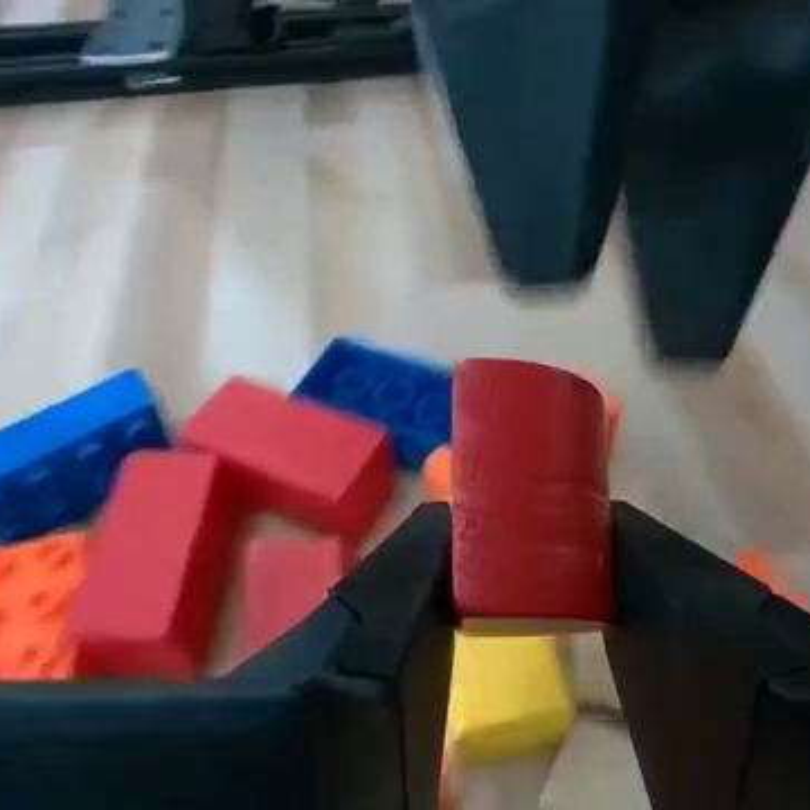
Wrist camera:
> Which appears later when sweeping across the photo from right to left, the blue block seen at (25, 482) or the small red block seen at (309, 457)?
the blue block
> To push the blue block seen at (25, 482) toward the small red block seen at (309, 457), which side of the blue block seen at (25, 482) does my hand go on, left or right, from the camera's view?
left
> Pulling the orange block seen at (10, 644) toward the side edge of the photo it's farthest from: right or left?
right
